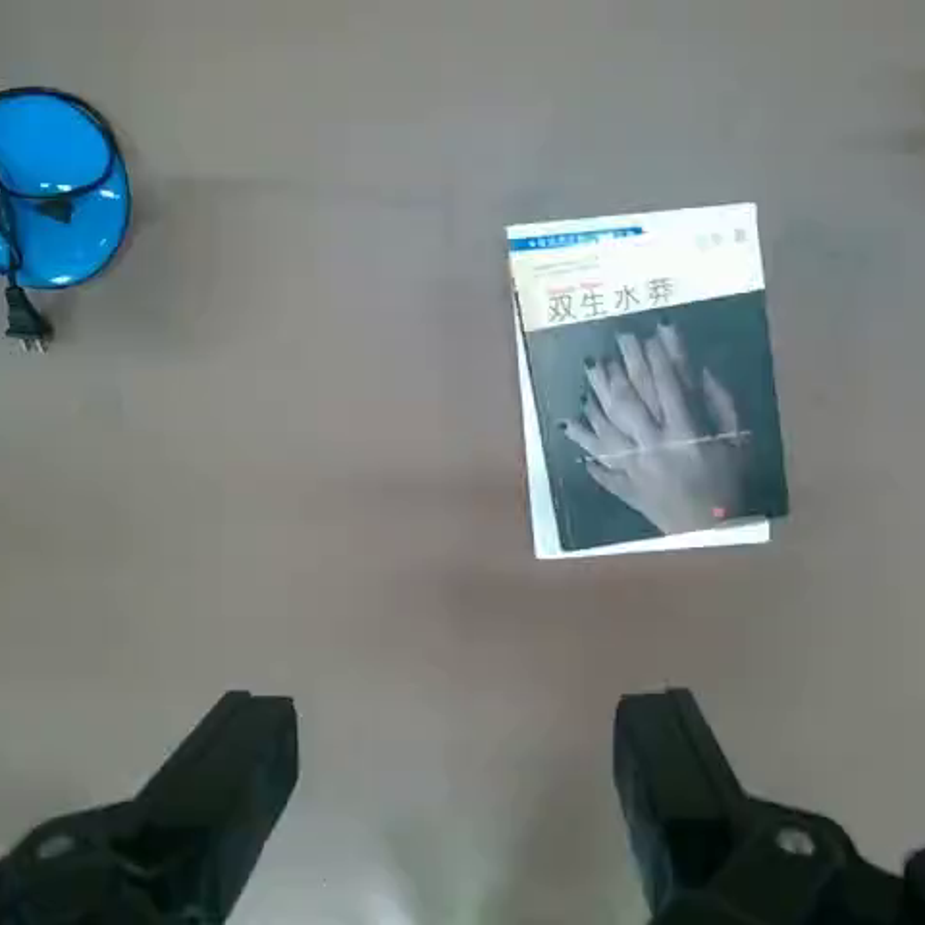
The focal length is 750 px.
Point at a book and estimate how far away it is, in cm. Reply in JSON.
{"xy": [650, 419], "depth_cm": 52.3}
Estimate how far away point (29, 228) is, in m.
0.55
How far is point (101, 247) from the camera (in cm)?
55.9
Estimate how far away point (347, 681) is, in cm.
62.6
